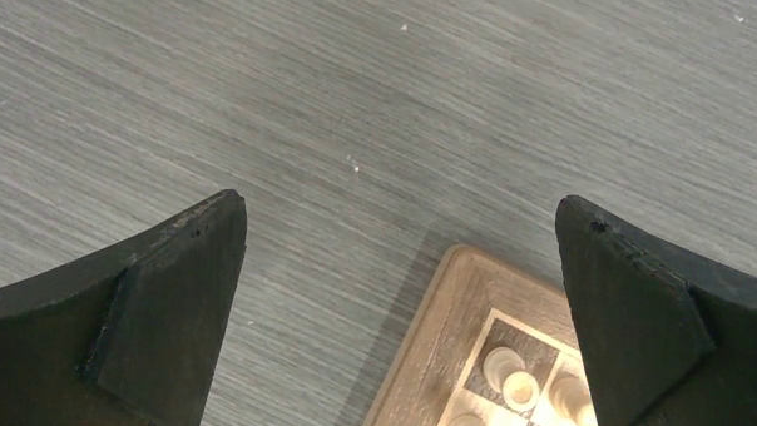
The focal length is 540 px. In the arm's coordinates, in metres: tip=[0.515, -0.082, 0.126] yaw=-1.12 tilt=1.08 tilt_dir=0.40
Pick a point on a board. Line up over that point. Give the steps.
Board: pixel (488, 310)
Going straight down, the gripper lands at: (380, 224)
Gap right in the picture ≈ 0.044 m
Gap up in the picture ≈ -0.036 m
Picture right, in the arm's axes = (cos(yaw), sin(yaw)) = (cos(-1.12), sin(-1.12)) = (0.436, -0.900)
Picture up, in the arm's axes = (-sin(yaw), cos(yaw)) = (0.900, 0.436)
Move = gap right * picture right + gap up * picture up = 0.044 * (0.436, -0.900) + (-0.036) * (0.900, 0.436) = (-0.013, -0.055) m
Goal = tip + move = (0.515, -0.082) + (-0.013, -0.055) = (0.502, -0.137) m
Length of the move = sqrt((-0.013)^2 + (-0.055)^2) = 0.057 m
Lined up before moving (within 0.02 m)? 0.057 >= 0.02, so no
